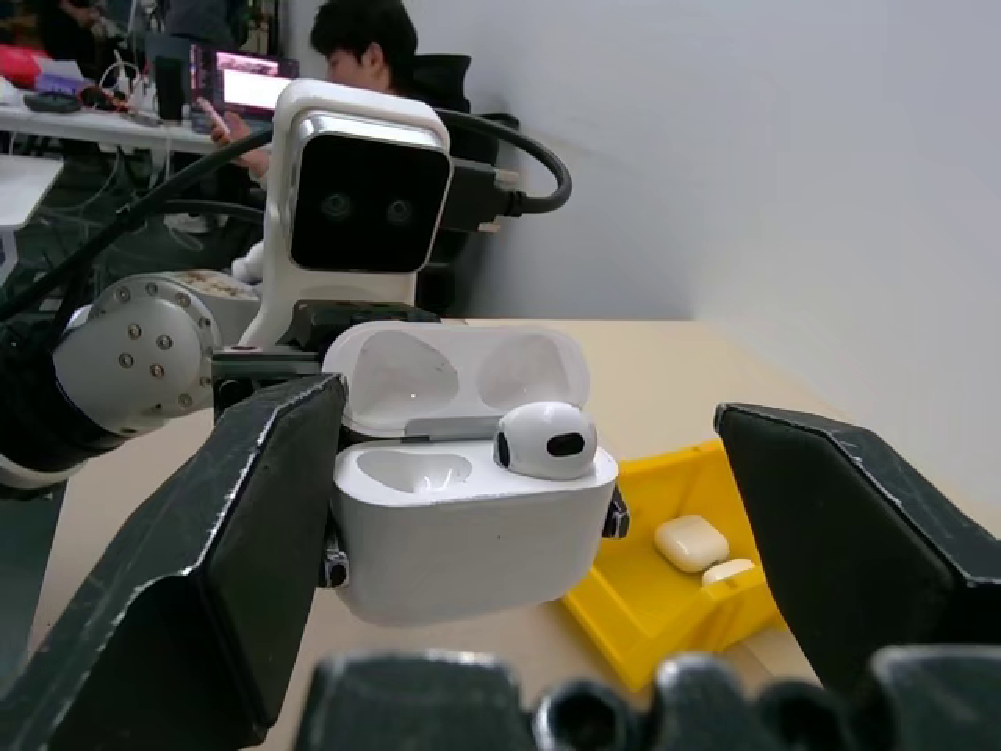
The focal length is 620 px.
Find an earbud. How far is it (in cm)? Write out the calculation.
Pixel: (548, 438)
Edges: (495, 441), (596, 441)
Size in the image = 596 - 495 = 101 px
Physical size ≈ 1.9 cm
Depth = focal length * physical size / size in the image = 620 * 1.9 / 101 = 11.7 cm
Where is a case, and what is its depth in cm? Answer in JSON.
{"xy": [454, 535], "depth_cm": 10.4}
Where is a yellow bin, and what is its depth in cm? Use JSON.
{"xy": [627, 625], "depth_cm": 33.1}
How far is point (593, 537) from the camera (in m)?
0.118
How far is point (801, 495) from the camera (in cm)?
7.9
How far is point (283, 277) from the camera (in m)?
0.178
